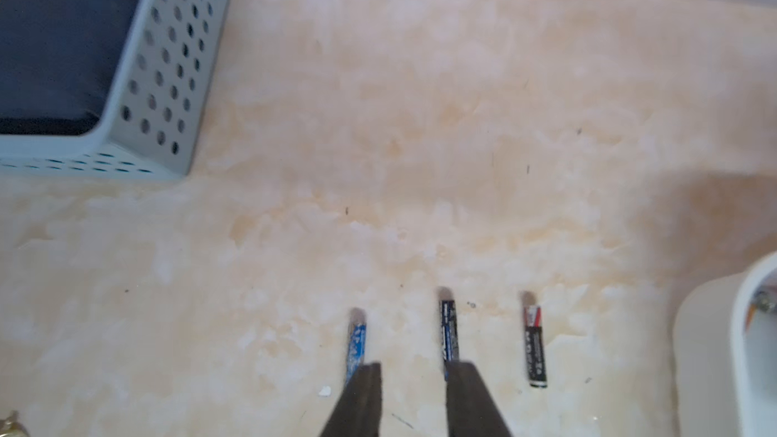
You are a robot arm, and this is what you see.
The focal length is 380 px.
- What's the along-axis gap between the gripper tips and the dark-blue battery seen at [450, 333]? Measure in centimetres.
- 10 cm
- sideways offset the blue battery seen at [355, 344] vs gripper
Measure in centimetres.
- 3 cm to the left
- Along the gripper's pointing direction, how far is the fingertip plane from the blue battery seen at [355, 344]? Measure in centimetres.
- 9 cm
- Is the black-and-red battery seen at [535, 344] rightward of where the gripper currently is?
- Yes
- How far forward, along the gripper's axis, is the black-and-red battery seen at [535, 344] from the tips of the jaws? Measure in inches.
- 4 in
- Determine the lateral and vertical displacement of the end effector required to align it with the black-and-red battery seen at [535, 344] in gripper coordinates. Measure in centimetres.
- 8 cm to the right / 10 cm down
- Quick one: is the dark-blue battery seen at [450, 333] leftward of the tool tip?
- No
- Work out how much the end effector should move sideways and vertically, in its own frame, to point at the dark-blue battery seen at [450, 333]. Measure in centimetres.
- 2 cm to the right / 10 cm down
